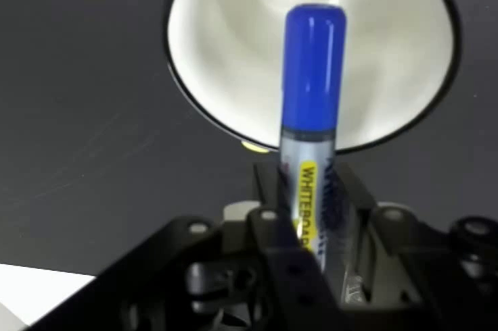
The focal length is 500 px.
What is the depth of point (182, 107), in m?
0.32
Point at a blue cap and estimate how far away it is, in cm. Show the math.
Pixel: (314, 21)
Edge pixels: (310, 130), (316, 4)
Apparent size = sqrt((316 - 310)^2 + (130 - 4)^2) = 126 px
True size ≈ 3.7 cm
Distance from the camera = focal length * true size / apparent size = 500 * 3.7 / 126 = 14.7 cm
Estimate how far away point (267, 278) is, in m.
0.10
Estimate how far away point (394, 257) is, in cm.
10.6
